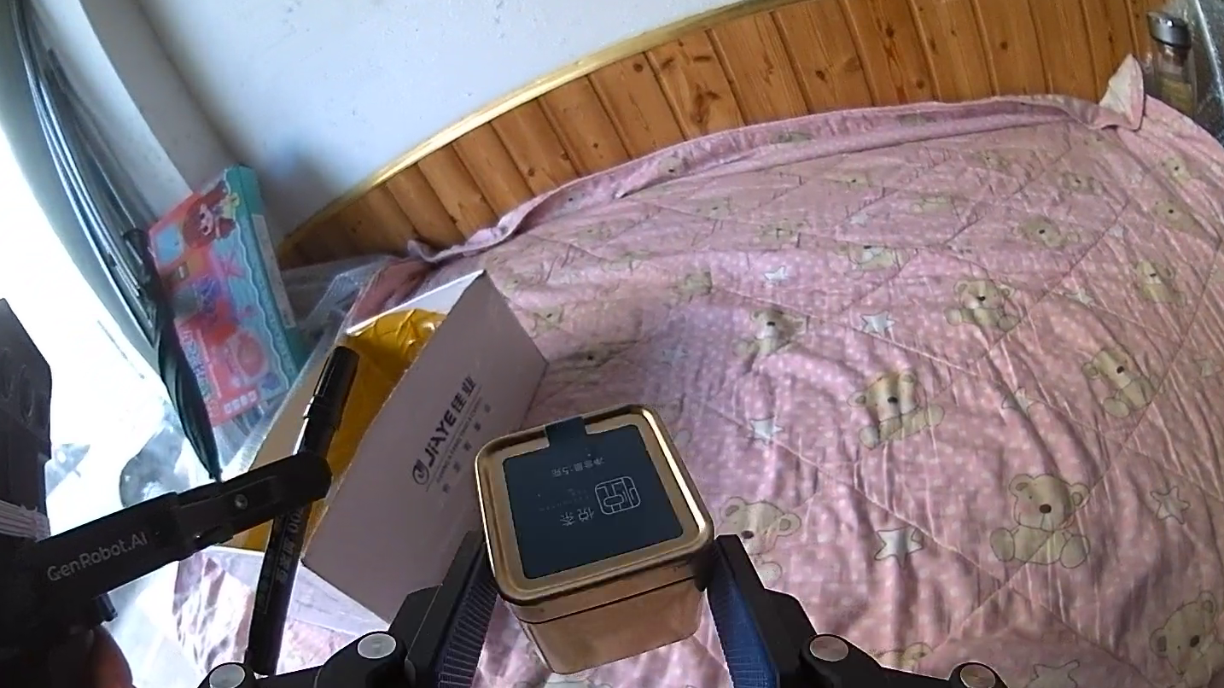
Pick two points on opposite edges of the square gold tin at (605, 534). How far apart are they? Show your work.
Real size ≈ 4.7 cm
Edge pixels: (491, 567), (704, 507)
Size in pixels = √((704 - 491)² + (567 - 507)²) = 221 px
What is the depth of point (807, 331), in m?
0.386
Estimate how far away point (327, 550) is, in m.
0.272
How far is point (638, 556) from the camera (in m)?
0.103
